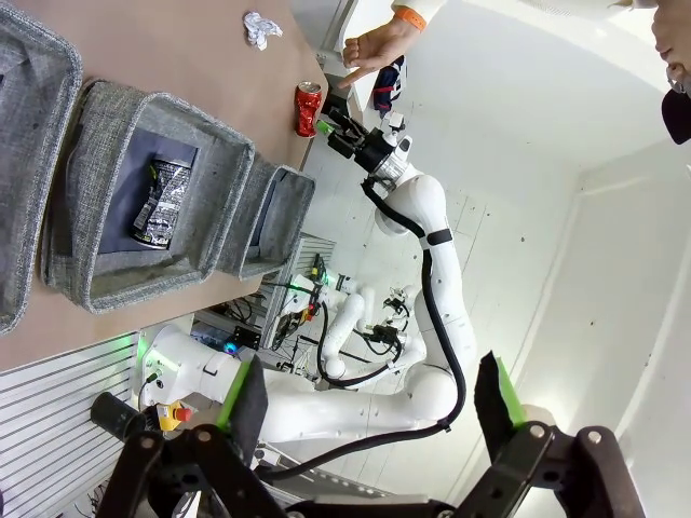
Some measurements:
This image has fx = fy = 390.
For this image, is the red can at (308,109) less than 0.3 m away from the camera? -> Nope
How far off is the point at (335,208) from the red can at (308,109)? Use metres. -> 2.93 m
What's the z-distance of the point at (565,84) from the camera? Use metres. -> 1.99 m
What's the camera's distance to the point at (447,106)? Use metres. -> 3.25 m
